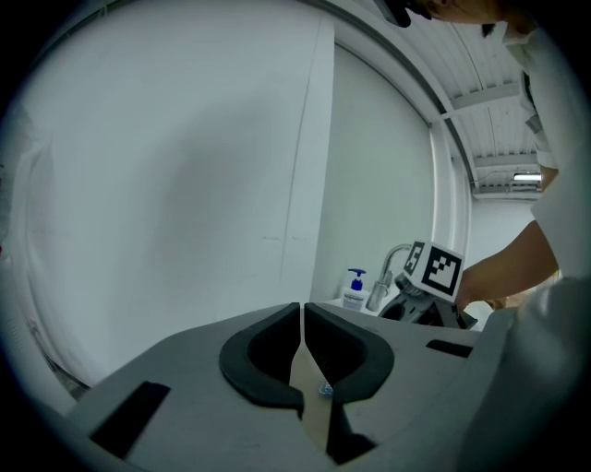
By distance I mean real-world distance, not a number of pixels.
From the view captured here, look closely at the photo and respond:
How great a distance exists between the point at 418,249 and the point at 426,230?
112.3 cm

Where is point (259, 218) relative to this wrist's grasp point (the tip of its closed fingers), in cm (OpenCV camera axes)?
(-10.0, -9.5, 21.6)

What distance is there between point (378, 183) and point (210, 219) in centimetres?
71.1

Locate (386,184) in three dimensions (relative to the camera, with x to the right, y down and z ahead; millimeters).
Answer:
(458, -264, 631)

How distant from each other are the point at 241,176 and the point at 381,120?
0.910 m

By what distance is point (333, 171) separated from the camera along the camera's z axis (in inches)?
19.92

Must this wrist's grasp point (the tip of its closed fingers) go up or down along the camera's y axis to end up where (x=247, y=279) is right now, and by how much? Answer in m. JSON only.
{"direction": "down", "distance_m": 0.057}

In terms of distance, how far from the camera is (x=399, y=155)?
68.1 cm

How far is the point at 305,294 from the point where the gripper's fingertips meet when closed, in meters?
0.309

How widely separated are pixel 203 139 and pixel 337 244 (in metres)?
0.543

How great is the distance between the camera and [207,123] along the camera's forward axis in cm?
25.0

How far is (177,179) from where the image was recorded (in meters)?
0.244

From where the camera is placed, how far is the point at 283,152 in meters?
0.330

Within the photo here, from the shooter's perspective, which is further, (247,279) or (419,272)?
(247,279)

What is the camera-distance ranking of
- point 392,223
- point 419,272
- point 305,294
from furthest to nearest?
point 392,223
point 305,294
point 419,272

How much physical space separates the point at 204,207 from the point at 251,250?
0.147m

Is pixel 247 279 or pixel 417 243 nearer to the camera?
pixel 417 243

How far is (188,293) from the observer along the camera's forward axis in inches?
10.69

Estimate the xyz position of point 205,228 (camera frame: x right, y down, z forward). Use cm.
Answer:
(-20.9, -1.7, 28.0)

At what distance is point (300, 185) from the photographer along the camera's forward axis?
358 millimetres

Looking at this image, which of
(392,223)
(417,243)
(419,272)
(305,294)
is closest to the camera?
(419,272)

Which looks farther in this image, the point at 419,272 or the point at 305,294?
the point at 305,294

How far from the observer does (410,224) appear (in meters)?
0.756

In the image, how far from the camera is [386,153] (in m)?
0.631

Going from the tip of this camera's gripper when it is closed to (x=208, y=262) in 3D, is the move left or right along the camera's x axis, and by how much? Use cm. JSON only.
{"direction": "left", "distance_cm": 21.6}

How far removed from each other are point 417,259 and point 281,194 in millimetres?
309

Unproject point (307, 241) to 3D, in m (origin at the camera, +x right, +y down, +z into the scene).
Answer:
(0.027, 0.015, 0.381)
